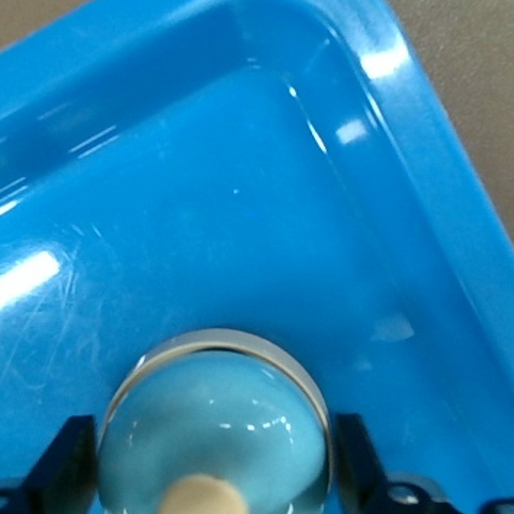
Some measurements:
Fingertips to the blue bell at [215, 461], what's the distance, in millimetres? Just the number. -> 42
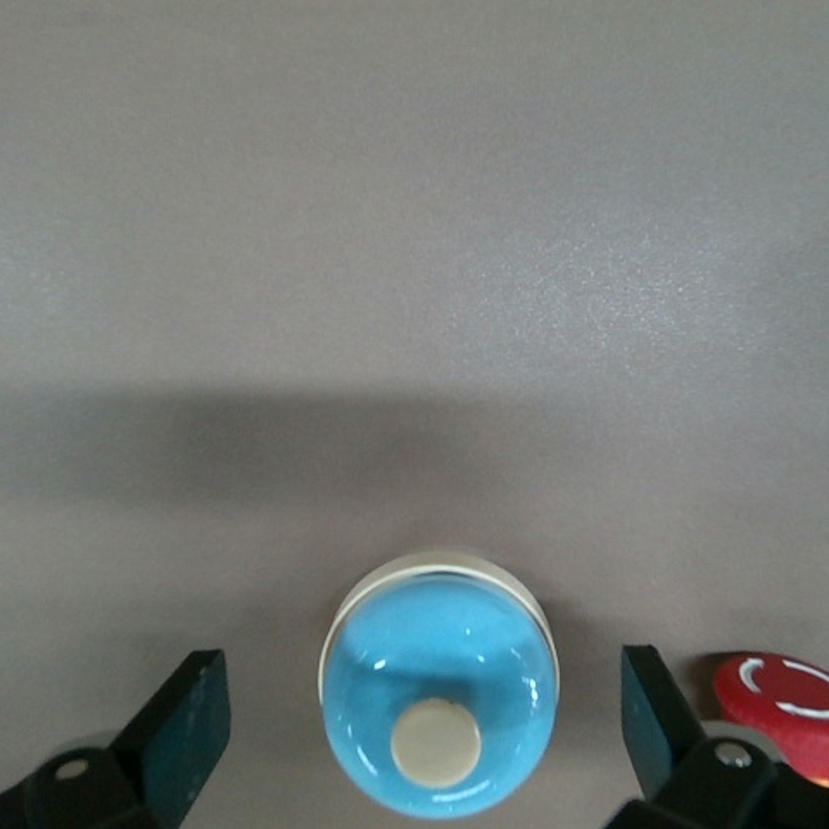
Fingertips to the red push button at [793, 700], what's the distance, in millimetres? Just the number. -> 91
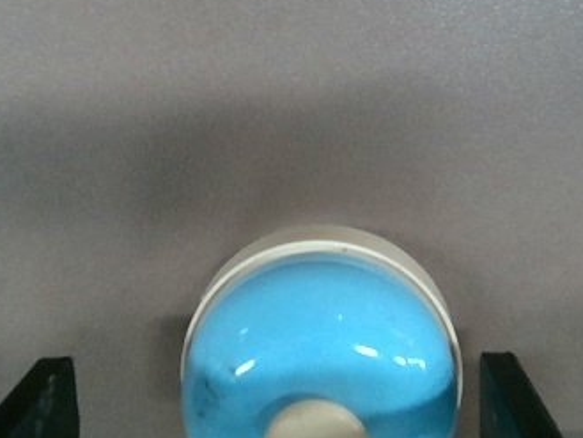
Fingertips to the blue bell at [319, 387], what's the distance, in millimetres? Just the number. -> 36
